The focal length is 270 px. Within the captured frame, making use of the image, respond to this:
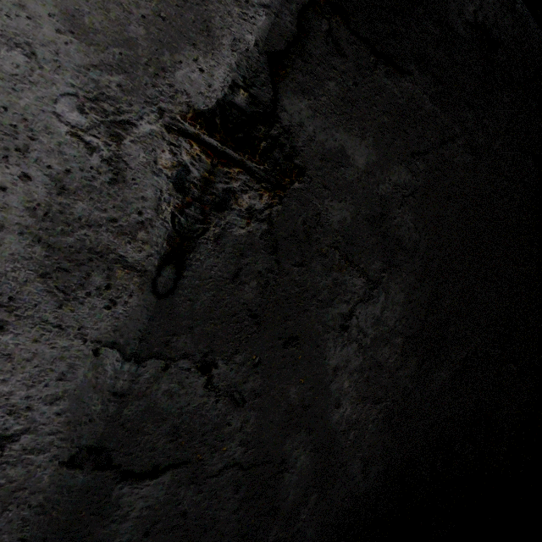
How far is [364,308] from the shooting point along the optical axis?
2004 millimetres

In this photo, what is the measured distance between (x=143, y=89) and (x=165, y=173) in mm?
416

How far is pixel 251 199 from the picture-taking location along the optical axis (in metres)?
1.61

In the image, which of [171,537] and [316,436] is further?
[316,436]

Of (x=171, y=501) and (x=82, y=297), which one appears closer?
(x=82, y=297)

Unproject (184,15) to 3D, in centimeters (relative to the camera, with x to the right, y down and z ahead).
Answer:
(-46, -135, 143)

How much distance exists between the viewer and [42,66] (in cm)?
120

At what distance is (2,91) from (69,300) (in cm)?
92

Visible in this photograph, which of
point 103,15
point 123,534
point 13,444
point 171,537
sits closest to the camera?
point 13,444

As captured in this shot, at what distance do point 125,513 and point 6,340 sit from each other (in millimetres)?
1043

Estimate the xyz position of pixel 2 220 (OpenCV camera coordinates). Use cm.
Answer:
(-114, -21, 115)

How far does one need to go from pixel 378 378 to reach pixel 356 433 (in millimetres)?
422

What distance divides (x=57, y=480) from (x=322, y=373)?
1.50 metres

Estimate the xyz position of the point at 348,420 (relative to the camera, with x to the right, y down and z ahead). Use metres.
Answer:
(0.56, 1.09, 1.97)

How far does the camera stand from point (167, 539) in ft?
4.82

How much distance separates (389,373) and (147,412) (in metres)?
1.73

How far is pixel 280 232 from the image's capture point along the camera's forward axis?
5.58ft

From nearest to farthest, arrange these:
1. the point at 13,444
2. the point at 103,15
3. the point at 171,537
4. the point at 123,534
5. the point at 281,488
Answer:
the point at 13,444
the point at 103,15
the point at 123,534
the point at 171,537
the point at 281,488

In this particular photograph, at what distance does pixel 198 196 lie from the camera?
1.49 meters

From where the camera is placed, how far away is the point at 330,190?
185cm

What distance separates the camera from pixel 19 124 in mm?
1168

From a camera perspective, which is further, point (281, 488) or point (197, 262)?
point (281, 488)

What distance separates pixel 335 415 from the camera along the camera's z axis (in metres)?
1.92
